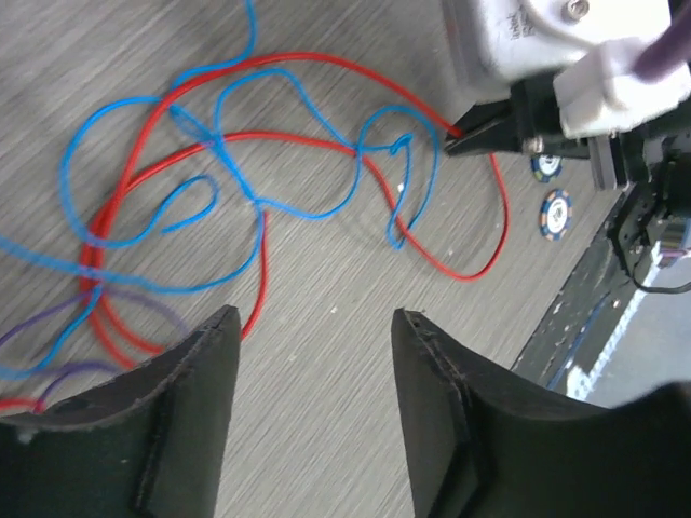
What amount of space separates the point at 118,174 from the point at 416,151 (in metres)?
0.164

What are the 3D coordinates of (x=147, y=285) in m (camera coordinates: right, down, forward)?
(-0.085, 0.011, 0.197)

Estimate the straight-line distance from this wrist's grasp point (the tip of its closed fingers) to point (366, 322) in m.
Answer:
0.129

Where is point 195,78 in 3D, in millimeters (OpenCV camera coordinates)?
(-63, -76, 194)

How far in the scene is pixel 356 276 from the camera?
0.265 m

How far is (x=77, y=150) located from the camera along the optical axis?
0.568 feet

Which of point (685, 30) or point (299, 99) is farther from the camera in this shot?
point (299, 99)

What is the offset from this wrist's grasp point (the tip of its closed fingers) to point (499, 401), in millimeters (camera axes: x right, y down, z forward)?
(32, 4, -75)

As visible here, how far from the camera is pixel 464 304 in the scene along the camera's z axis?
0.326 meters

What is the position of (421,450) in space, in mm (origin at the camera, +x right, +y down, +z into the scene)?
(18, 45, 109)

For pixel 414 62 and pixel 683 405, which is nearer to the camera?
pixel 683 405

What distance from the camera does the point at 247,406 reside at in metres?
0.237

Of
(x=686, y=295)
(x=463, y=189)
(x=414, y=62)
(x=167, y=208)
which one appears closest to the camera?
(x=167, y=208)

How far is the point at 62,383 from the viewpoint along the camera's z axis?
0.184 metres

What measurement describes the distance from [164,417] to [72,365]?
137 mm

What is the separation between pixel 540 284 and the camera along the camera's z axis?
0.378 meters

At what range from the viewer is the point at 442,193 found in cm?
29.4

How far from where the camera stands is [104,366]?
192 mm

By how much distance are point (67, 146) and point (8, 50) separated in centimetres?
3.5

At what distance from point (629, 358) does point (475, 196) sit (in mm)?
322

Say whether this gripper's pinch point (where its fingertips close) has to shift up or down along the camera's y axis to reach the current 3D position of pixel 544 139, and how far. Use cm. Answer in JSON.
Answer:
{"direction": "up", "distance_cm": 6.1}

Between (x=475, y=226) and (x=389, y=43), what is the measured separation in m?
0.132

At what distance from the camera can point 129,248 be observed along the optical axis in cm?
19.0

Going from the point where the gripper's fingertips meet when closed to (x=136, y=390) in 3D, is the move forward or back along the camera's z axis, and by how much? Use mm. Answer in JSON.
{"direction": "back", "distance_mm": 69}

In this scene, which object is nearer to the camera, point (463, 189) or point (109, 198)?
point (109, 198)

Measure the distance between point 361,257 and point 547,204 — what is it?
0.180 meters

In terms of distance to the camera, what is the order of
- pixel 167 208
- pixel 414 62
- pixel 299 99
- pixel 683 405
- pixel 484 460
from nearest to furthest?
pixel 683 405, pixel 484 460, pixel 167 208, pixel 299 99, pixel 414 62
